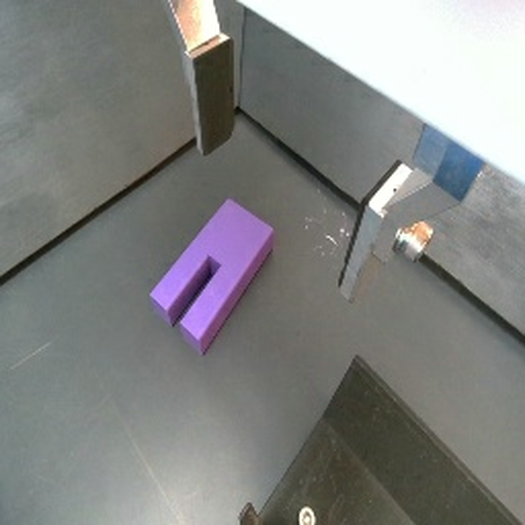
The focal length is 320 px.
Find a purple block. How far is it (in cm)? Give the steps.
Position in the image: (226, 255)
Endpoints: (183, 253), (240, 293)
Size in pixels = √((240 − 183)² + (293 − 253)²) = 70 px
Physical size ≈ 5.4 cm
Depth = focal length × physical size / size in pixels = 320 × 5.4 / 70 = 24.7 cm
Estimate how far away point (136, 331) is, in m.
0.258
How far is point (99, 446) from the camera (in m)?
0.217
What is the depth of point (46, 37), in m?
0.282
